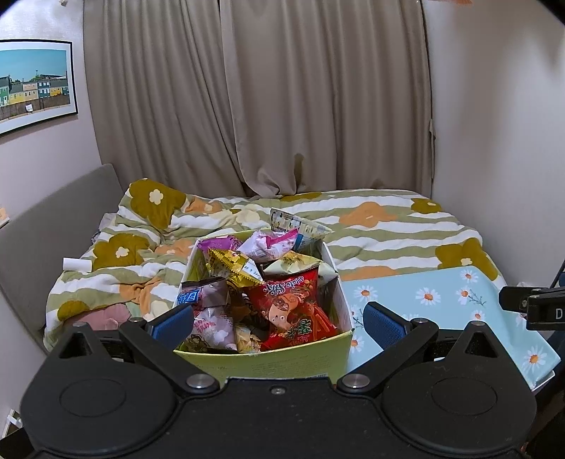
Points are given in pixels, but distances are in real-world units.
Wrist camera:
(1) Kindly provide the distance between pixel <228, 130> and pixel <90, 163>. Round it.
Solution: Approx. 90 centimetres
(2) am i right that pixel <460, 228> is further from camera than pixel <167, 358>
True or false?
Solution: True
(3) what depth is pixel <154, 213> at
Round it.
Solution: Approx. 116 centimetres
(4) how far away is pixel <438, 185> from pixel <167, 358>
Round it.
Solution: Approx. 164 centimetres
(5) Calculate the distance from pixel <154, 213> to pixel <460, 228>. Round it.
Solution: Approx. 141 centimetres
